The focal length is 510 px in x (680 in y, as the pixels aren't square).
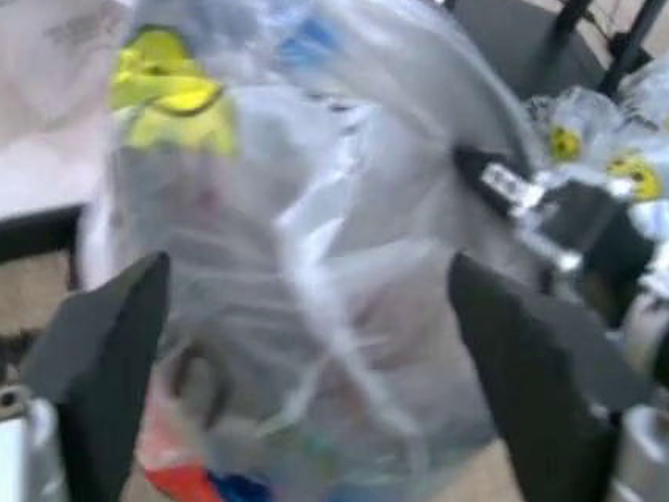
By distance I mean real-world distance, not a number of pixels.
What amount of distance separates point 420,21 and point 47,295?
47.2 cm

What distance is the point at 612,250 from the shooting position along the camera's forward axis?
242 millimetres

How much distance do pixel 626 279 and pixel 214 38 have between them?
207 millimetres

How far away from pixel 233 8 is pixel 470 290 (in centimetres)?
17.0

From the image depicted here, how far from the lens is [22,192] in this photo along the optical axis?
0.509 meters

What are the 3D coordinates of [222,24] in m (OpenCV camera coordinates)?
(-0.055, -0.083, 0.246)

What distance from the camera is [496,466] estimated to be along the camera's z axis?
700 millimetres

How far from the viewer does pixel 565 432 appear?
10.2 centimetres

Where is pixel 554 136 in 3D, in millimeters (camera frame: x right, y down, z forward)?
(444, -174, 1109)

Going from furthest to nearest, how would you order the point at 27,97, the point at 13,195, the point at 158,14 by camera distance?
the point at 13,195
the point at 27,97
the point at 158,14

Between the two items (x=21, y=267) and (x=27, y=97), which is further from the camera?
(x=21, y=267)

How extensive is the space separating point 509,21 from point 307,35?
1.263m

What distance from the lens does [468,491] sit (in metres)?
0.657

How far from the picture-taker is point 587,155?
3.220 feet

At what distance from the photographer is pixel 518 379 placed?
119 mm

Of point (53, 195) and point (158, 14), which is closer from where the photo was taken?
point (158, 14)

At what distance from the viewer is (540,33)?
4.682ft
